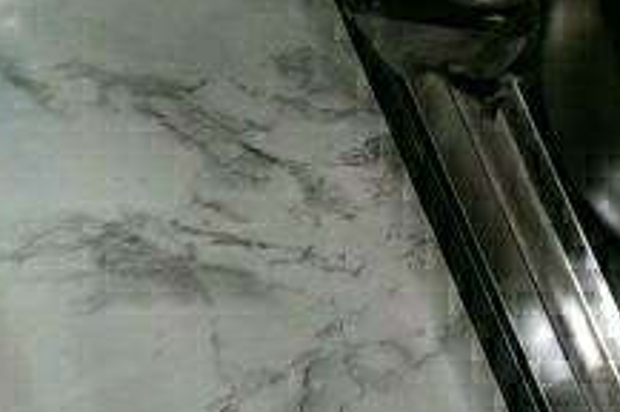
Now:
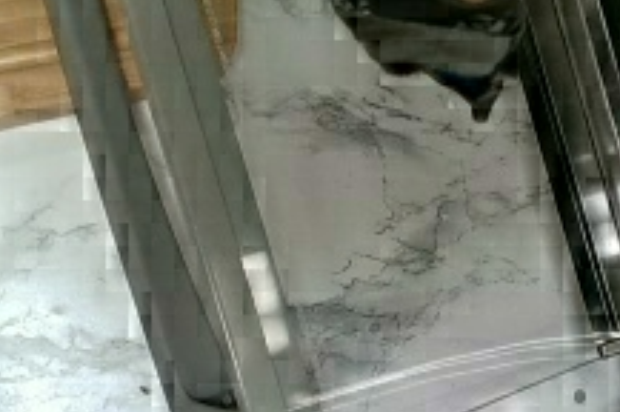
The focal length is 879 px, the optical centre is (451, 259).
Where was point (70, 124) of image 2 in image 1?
out of view
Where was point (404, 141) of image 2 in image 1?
[243, 279]
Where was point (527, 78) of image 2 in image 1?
[413, 167]
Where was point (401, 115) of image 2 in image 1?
[235, 242]
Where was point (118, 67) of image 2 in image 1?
out of view
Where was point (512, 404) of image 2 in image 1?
out of view
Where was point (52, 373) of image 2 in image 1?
out of view
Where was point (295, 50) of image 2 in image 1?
[60, 158]
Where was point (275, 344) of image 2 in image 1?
out of view
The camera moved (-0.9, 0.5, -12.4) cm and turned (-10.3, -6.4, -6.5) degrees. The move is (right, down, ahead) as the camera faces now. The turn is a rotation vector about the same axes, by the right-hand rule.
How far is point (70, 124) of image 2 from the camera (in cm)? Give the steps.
In image 1: out of view, so can't triangulate
Depth by eye ≈ 33.6 cm
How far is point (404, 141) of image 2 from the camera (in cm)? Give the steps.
In image 1: (243, 279)
Lens distortion: small
Without the rotation = (243, 279) rotated by (10.3, 6.4, 6.5) degrees = (350, 103)
Disparity in x = 350 − 404 = -54 px
Pixels from centre = 350 − 451 = -101 px
Depth = (focal length × move right − pixels from centre × move ahead) / disparity = (879 × (-0.9) − (-101) × (-12.4)) / (-54) = (-791.1 − 1252.4) / (-54) = -2043.5 / (-54) = 37.8 cm
